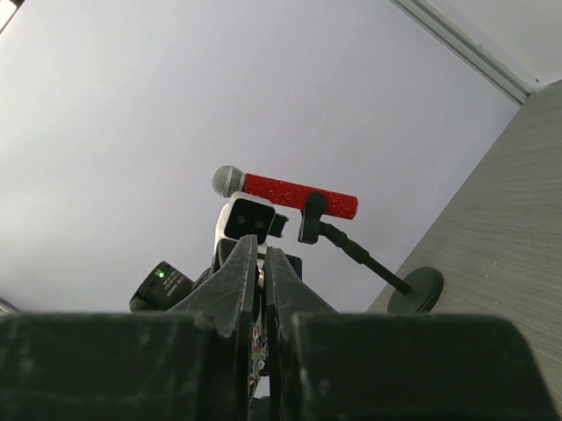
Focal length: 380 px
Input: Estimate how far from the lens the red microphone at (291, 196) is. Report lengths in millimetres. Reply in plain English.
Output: Estimated at 585 mm.
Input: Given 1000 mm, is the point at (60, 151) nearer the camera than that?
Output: Yes.
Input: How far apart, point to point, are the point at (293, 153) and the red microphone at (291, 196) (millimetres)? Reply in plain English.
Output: Straight line: 226 mm.
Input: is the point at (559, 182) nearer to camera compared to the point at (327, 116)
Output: Yes.
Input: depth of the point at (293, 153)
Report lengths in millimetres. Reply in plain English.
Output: Close to 790 mm.
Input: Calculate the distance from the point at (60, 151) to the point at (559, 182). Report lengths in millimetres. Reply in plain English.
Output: roughly 864 mm
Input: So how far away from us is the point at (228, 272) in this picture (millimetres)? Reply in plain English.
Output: Close to 112 mm.
